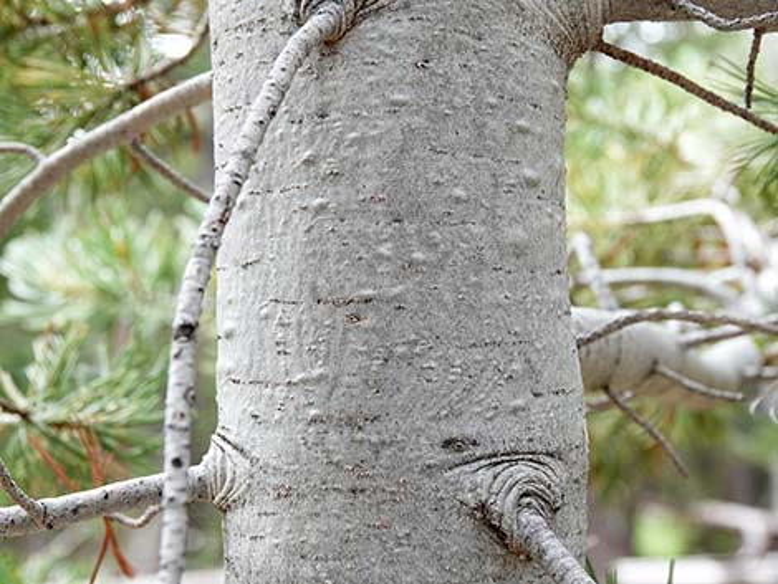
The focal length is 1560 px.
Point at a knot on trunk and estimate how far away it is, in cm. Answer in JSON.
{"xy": [510, 492], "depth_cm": 95.3}
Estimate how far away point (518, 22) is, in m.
0.98
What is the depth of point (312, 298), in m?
0.96
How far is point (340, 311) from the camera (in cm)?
96.1
